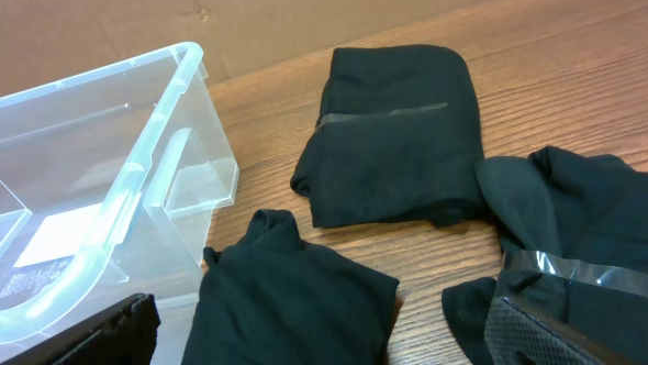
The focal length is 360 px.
Prompt: The spot at pixel <108, 56> or the spot at pixel <37, 258>, which one's closer?
Response: The spot at pixel <37, 258>.

Prompt: which of the spot at pixel <230, 184> and the spot at pixel <387, 12> does the camera see from farther away
Response: The spot at pixel <387, 12>.

Prompt: At what distance from the camera does the spot at pixel <11, 24> appear?
Response: About 509 millimetres.

Prompt: Now determine: the spot at pixel <305, 233> or the spot at pixel <338, 67>, which is farther from the camera?
Response: The spot at pixel <338, 67>.

Prompt: How distant is the spot at pixel <338, 67> from the spot at pixel <305, 233>?
Response: About 195 millimetres.

